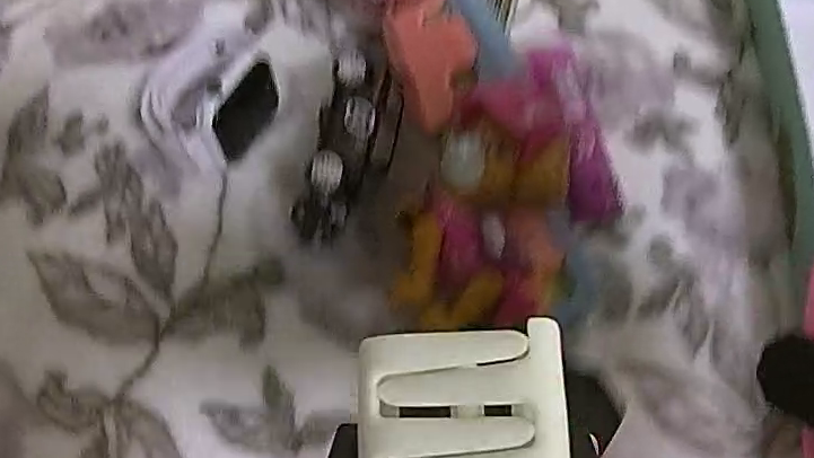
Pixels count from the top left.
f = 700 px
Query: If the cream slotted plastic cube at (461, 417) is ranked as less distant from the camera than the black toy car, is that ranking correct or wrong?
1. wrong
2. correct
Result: 2
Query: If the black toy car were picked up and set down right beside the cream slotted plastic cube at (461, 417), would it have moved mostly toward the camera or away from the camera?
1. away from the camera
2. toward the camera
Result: 2
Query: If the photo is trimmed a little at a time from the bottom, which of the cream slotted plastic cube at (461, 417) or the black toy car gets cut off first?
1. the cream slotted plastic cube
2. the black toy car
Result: 1
